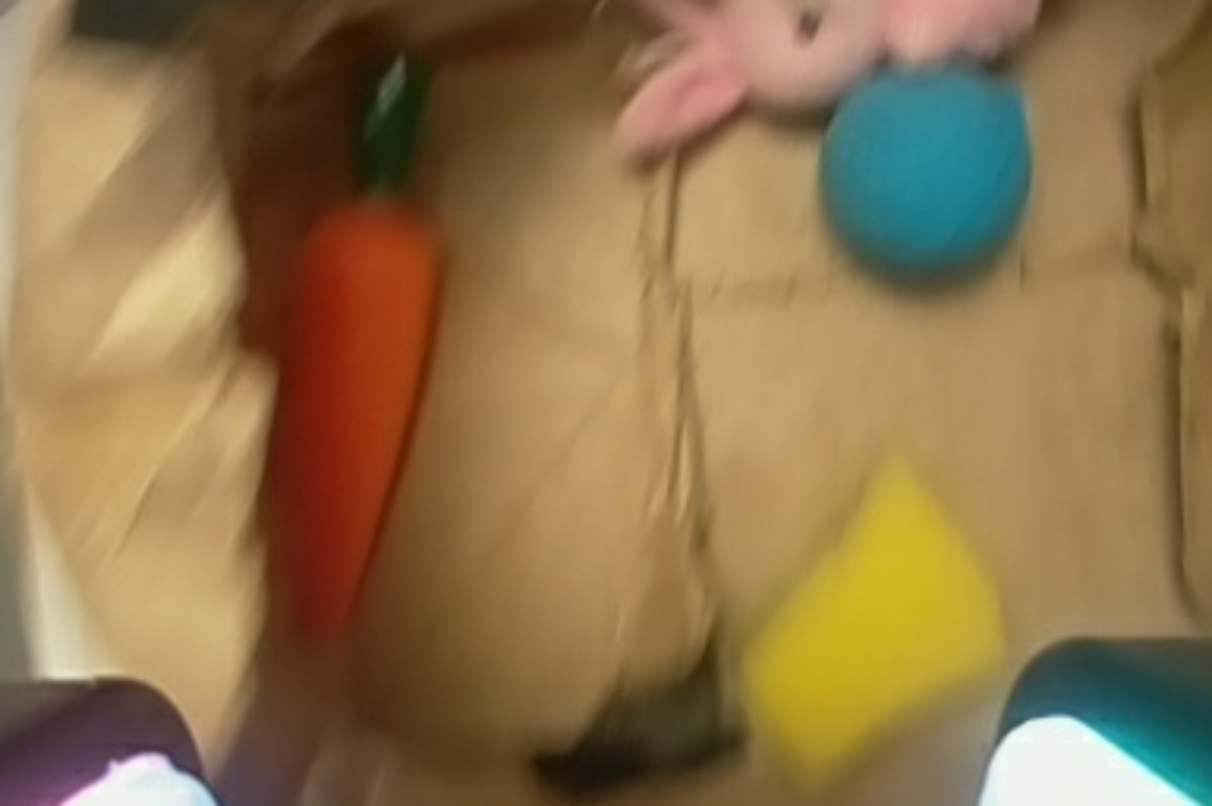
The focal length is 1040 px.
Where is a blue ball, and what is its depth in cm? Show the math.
Position in the image: (930, 146)
Opposite edges: (820, 174), (1030, 174)
Span in pixels = 1030 - 820 = 210 px
True span ≈ 4.0 cm
Distance from the camera = focal length × true span / span in pixels = 1040 × 4.0 / 210 = 19.8 cm
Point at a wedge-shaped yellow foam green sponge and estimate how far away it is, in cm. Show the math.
Position in the image: (895, 618)
Opposite edges: (752, 708), (965, 546)
Span in pixels = √((965 - 752)² + (708 - 546)²) = 268 px
True span ≈ 5.3 cm
Distance from the camera = focal length × true span / span in pixels = 1040 × 5.3 / 268 = 20.6 cm
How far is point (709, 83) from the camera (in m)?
0.220
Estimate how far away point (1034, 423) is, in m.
0.222
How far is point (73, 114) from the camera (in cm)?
13.1
